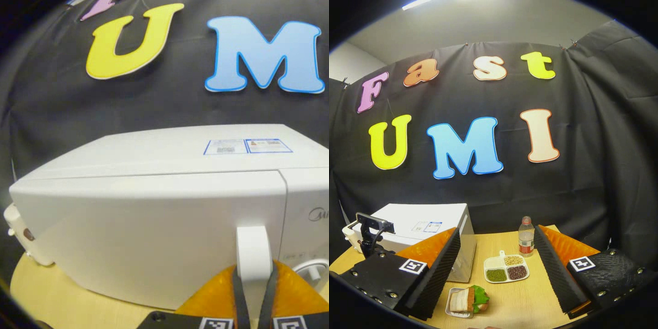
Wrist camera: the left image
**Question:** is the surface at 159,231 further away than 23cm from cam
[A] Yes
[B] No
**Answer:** [B]

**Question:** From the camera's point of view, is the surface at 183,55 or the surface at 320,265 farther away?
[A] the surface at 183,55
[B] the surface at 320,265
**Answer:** [A]

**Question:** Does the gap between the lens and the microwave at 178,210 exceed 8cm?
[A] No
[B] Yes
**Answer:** [B]

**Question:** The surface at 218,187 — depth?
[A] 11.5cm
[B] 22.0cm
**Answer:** [A]

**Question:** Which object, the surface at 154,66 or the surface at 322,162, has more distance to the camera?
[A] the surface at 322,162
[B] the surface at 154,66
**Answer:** [B]

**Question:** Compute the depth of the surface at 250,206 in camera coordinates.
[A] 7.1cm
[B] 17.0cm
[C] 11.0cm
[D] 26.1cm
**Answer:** [C]

